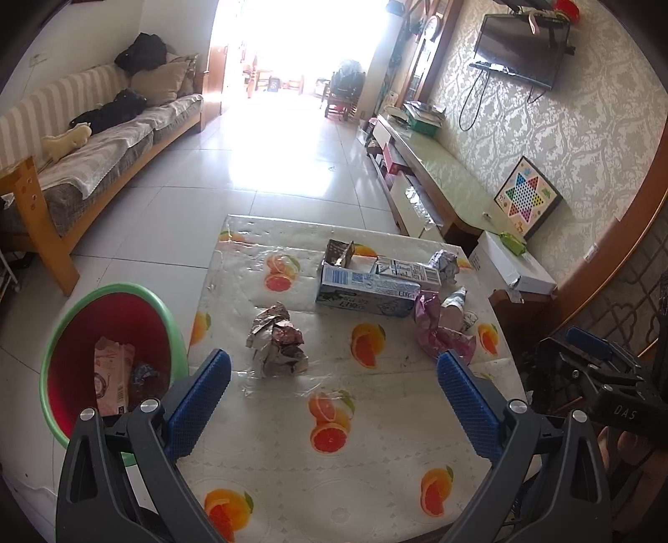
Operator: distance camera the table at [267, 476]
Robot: 20.8 cm.
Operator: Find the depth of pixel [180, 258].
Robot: 90.4 cm.
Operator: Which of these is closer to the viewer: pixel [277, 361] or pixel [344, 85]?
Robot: Pixel [277, 361].
